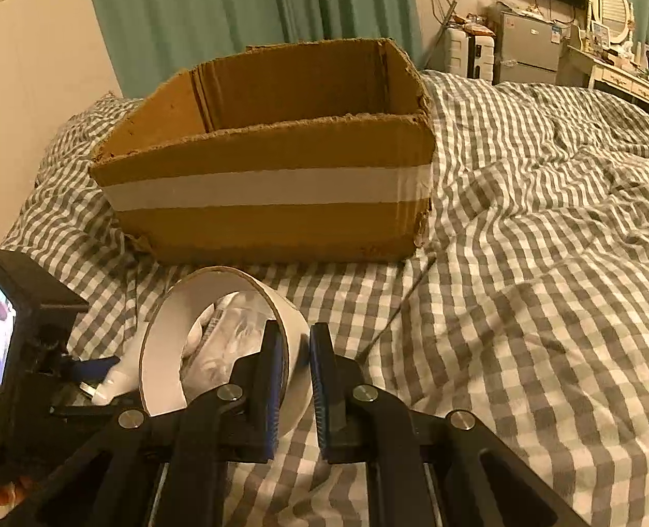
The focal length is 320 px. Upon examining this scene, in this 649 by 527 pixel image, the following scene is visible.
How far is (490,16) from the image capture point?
4.355 feet

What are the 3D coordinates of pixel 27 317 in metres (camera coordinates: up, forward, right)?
(-0.026, 0.092, -0.128)

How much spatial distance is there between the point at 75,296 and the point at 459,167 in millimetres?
389

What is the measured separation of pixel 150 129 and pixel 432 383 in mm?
348

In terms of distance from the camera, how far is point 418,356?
20.0cm

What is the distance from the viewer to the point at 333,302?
10.27 inches

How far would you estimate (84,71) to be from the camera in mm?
572

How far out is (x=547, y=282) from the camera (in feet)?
0.555

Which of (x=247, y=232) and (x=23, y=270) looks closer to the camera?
(x=23, y=270)

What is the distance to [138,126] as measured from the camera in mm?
262

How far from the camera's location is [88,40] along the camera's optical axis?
0.542m

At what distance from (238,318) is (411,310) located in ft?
0.461

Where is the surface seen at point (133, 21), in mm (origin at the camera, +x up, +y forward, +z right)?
(849, 726, -649)

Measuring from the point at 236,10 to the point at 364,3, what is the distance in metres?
0.861

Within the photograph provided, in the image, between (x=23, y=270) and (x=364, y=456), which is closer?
(x=364, y=456)

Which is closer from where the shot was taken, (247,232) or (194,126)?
(247,232)

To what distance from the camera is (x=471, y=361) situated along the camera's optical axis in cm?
16.9

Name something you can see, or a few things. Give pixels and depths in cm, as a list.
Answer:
- box (264, 191): 21.6 cm
